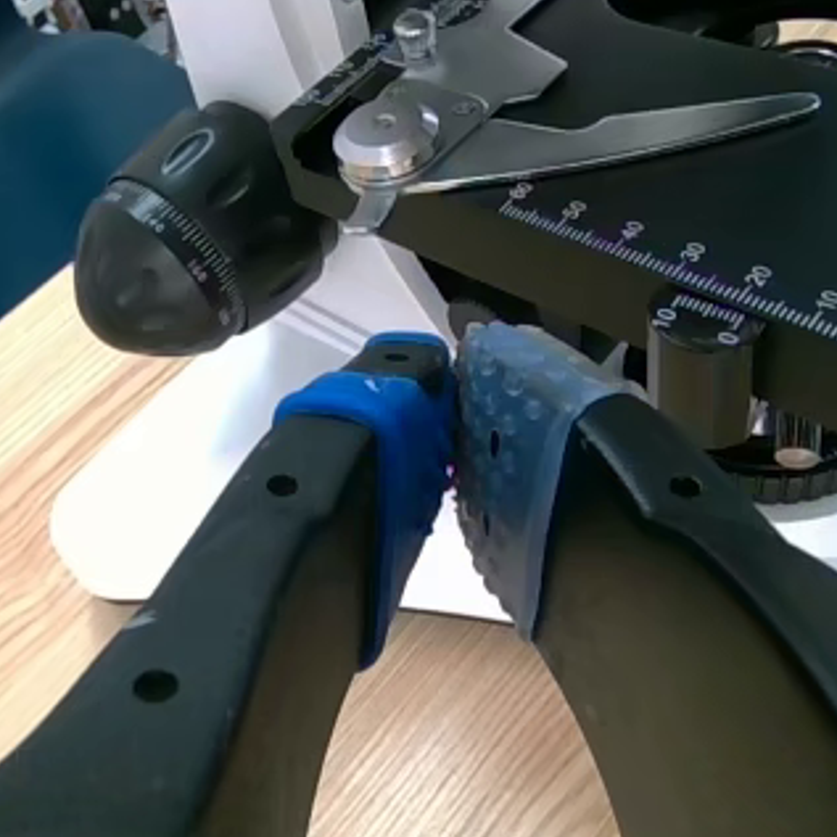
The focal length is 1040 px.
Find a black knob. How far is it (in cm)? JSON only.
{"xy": [199, 246], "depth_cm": 23.7}
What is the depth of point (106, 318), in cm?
24.3
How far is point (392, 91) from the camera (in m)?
0.18
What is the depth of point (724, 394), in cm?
14.1
